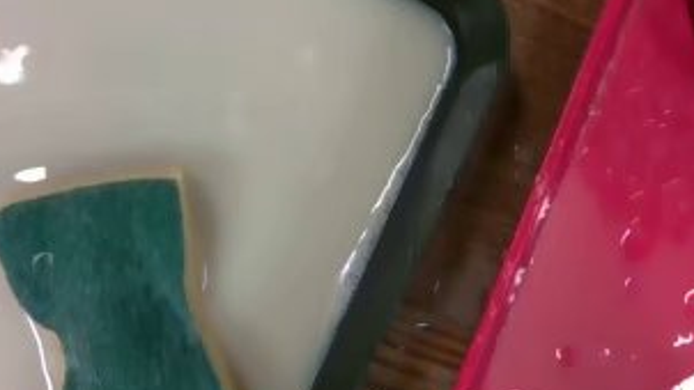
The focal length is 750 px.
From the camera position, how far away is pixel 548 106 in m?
0.270

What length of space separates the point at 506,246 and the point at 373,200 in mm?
52

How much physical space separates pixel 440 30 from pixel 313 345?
0.387 ft

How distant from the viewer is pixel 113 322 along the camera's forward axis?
9.68 inches

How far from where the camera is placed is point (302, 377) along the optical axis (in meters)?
0.263

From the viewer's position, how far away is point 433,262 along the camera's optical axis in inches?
10.51

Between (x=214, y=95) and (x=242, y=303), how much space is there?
0.070 metres

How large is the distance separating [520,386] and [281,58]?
0.147m

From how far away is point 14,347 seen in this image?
0.252m

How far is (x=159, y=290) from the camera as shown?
24.8 centimetres

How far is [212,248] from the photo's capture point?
0.845 feet

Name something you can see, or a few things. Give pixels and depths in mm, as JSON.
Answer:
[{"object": "green sponge", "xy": [120, 331], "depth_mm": 246}]

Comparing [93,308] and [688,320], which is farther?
[688,320]

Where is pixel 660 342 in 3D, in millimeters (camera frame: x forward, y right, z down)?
(278, 124, 59)

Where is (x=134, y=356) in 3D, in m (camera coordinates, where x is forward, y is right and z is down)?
(0.246, -0.066, 0.051)

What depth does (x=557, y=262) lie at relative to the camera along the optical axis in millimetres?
272

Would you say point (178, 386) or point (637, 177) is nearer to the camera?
point (178, 386)
